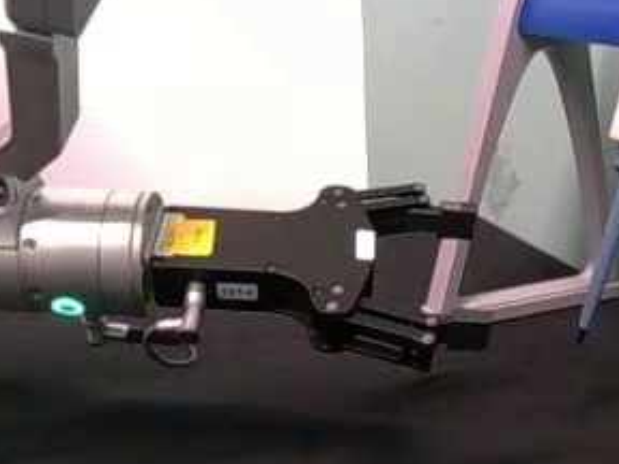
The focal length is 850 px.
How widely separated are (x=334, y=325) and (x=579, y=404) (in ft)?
0.669

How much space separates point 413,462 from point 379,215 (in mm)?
133

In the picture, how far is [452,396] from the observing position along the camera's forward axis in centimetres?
50.2

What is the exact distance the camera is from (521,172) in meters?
0.781

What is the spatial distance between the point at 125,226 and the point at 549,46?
32.1 centimetres

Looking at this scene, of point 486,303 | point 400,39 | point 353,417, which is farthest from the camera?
point 400,39

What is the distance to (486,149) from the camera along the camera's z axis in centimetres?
56.6

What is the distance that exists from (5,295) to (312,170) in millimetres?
773

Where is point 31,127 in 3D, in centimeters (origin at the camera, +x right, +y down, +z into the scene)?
(-10.2, -3.8, 33.8)

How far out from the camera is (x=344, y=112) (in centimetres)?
111.6

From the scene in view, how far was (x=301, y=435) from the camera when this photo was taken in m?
0.469

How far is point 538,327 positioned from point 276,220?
27.8 centimetres

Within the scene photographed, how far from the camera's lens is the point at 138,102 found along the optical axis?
3.470 feet

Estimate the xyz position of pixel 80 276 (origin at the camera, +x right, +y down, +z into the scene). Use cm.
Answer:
(-9.5, 2.0, 37.1)

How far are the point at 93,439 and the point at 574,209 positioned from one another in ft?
1.416

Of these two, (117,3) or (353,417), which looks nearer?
(353,417)

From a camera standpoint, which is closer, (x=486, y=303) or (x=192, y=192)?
(x=486, y=303)

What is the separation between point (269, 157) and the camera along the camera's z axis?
1113 millimetres

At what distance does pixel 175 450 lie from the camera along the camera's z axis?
0.464 m

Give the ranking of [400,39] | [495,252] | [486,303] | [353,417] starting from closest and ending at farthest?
1. [353,417]
2. [486,303]
3. [495,252]
4. [400,39]

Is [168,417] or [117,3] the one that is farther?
[117,3]

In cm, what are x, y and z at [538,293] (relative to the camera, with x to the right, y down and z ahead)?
(17.3, 4.6, 62.4)

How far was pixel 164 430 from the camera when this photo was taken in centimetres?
48.6
